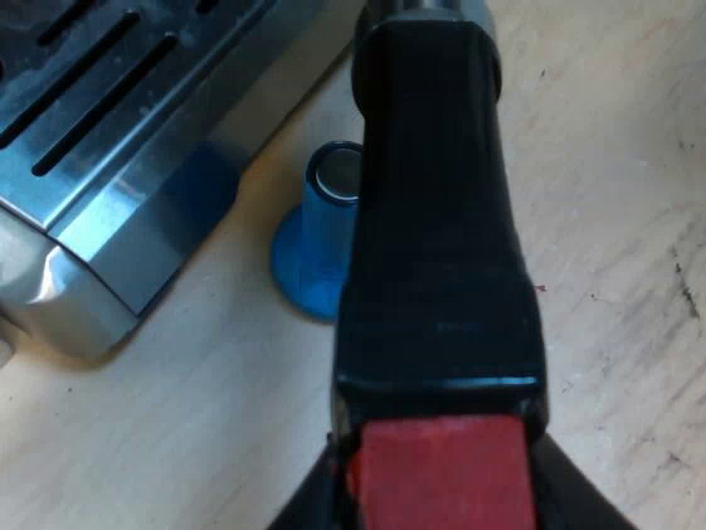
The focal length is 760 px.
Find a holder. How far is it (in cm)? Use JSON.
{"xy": [428, 151], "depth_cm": 11.4}
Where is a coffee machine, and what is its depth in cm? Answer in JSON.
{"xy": [126, 139], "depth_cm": 24.4}
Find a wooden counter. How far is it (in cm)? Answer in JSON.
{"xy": [655, 252], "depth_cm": 32.0}
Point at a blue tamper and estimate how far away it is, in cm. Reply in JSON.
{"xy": [315, 246], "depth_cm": 26.1}
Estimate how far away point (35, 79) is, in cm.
24.7
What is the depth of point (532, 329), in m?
0.095
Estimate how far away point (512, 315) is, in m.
0.095
